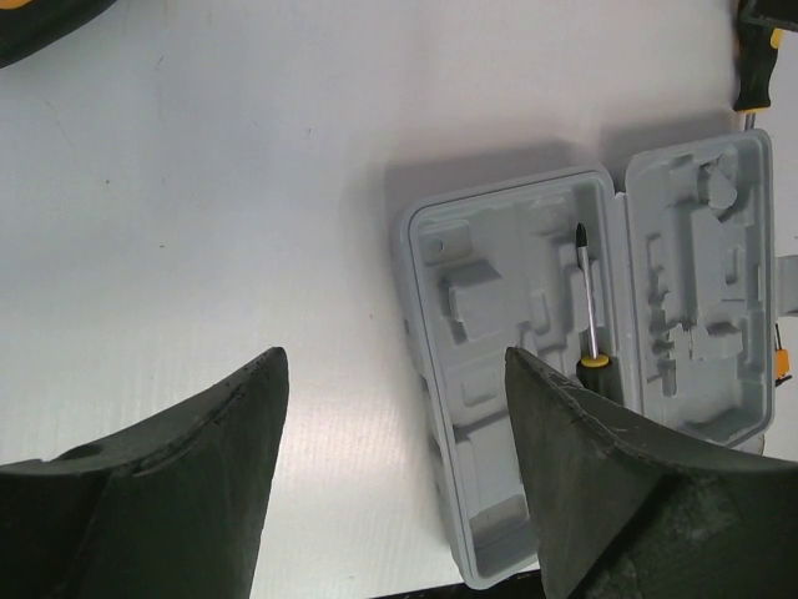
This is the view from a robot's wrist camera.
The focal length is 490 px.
If I wanted my jaws lined up with the grey case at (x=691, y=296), how far would I slide sideways? (in centimeters) Answer in a sentence.

The lateral move that lines the hand up with the grey case is 17.8 centimeters to the right.

Exercise: find the lateral displacement from the fingertips to the screwdriver at (x=757, y=43). (in centimeters) Answer in a sentence.

The off-center distance of the screwdriver at (x=757, y=43) from the gripper centerline is 21.3 centimeters to the right.

The screwdriver at (x=757, y=43) — how far ahead of the fingertips along the approach axis? (in centimeters) Answer in a sentence.

Along the gripper's pointing direction, the screwdriver at (x=757, y=43) lies ahead of the fingertips by 21.6 centimeters.

how far is the grey case in front of gripper along the direction its pointing
(in centimeters) Answer in a sentence.

Along where the gripper points, the separation between its tips and the grey case is 10.6 centimeters.

